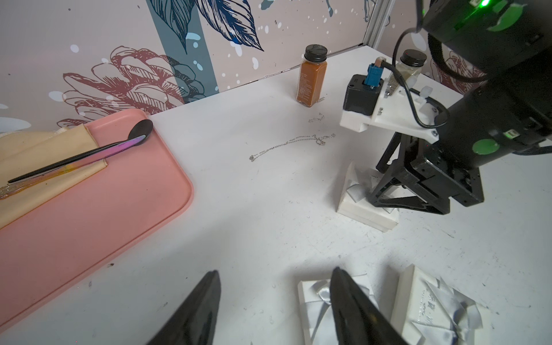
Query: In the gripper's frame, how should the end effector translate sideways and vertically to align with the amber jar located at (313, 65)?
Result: right by 75 mm, up by 86 mm
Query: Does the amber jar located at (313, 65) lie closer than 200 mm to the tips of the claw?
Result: no
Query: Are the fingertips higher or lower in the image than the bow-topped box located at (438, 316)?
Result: higher
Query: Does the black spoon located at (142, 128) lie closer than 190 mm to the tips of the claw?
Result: no
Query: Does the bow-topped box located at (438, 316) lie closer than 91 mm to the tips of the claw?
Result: no
